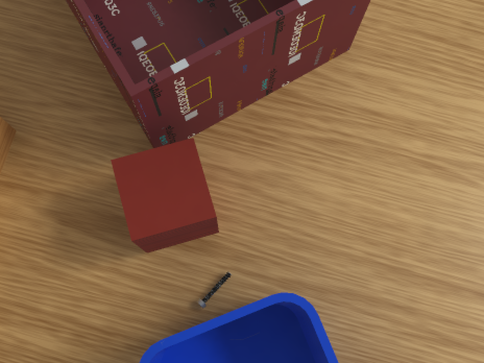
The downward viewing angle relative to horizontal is 73 degrees.
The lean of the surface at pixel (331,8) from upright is 0 degrees.
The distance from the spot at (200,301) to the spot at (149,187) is 8 cm.
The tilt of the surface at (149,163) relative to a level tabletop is 0 degrees.
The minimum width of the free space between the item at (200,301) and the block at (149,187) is 3 cm.
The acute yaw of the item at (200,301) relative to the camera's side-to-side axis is 47 degrees.
